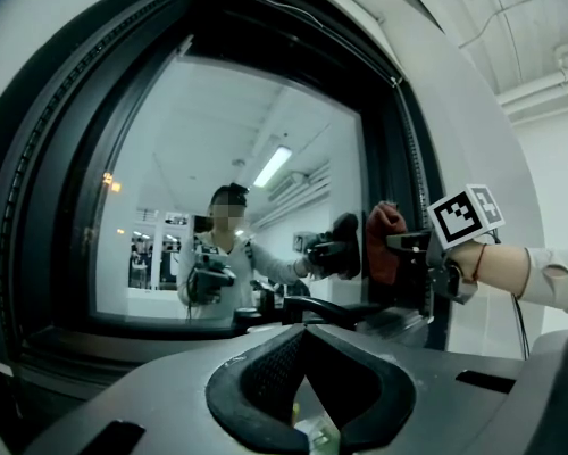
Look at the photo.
Q: Point to the cloth, then give the depth in mm.
A: (381,258), 300 mm
